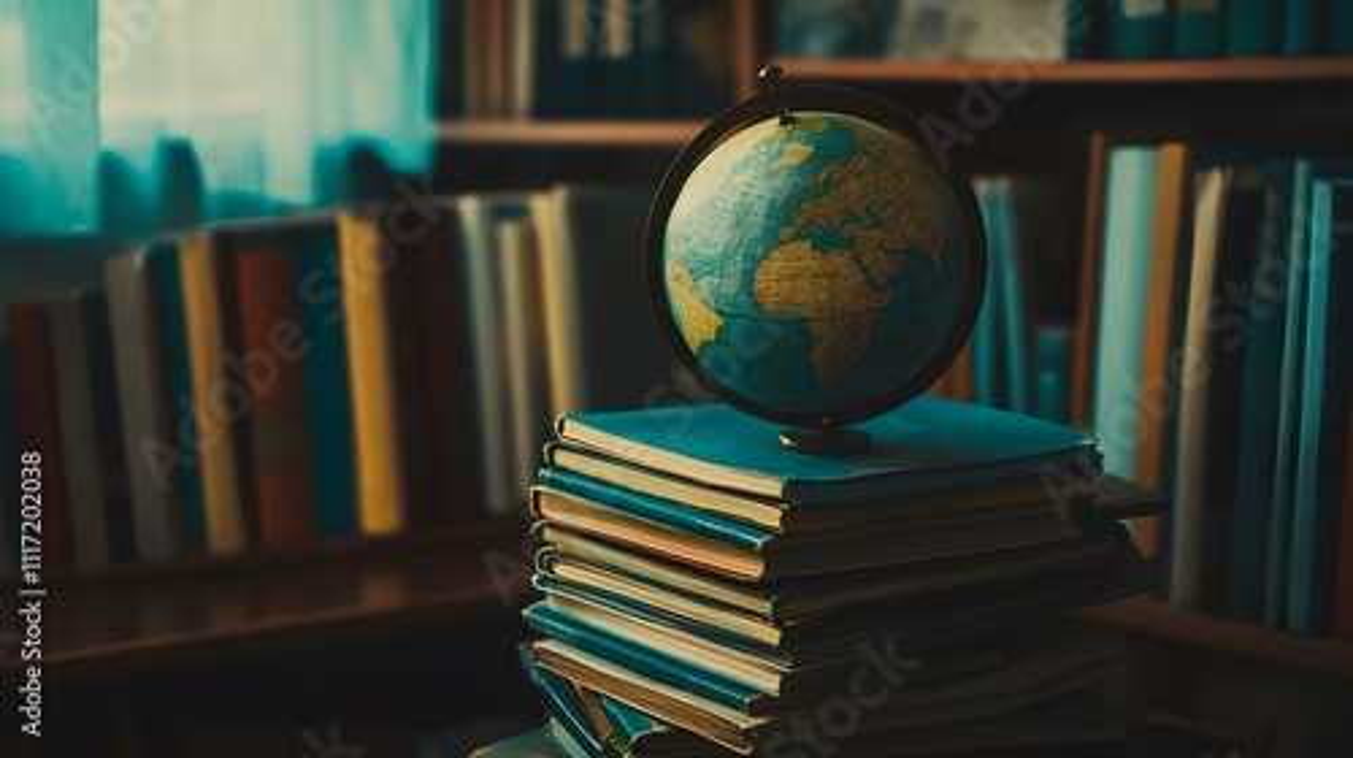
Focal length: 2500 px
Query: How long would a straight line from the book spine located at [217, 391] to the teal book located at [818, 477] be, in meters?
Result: About 0.52 m
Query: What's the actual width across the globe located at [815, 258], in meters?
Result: About 0.16 m
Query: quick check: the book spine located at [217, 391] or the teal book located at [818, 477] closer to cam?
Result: The teal book
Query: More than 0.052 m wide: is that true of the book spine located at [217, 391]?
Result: No
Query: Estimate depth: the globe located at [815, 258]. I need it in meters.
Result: About 1.21 m
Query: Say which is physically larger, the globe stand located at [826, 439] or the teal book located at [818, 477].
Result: The teal book
